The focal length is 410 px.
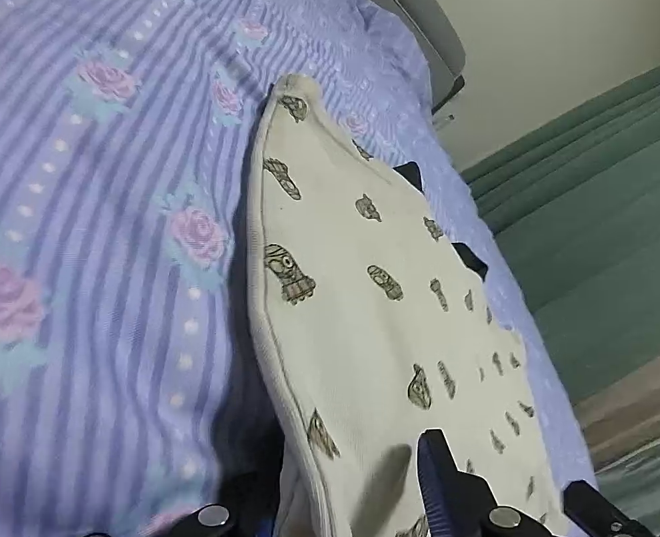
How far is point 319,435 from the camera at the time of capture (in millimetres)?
90

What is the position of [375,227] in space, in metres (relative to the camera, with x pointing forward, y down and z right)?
(0.190, -0.019, 0.021)

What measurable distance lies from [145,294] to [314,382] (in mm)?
48

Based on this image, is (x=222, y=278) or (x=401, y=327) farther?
(x=401, y=327)

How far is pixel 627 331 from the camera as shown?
50.46 inches

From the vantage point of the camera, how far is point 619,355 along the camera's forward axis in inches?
49.82

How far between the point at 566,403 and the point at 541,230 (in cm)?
131.4

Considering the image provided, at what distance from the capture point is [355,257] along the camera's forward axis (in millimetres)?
160

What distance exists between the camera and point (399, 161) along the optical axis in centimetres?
33.4

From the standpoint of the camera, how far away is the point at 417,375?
153 mm

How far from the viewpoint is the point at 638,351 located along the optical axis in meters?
1.221

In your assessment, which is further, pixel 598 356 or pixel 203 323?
pixel 598 356

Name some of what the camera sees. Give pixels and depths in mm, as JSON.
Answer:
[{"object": "garment", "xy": [365, 311], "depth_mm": 145}, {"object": "bedspread", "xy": [31, 218], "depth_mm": 65}]

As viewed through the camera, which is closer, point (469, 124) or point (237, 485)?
point (237, 485)

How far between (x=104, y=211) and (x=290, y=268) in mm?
58

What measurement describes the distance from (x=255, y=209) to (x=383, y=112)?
32.2cm

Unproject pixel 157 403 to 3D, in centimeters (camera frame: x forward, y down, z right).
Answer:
(7.1, 2.5, -3.4)

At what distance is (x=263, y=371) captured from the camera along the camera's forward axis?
0.093 m
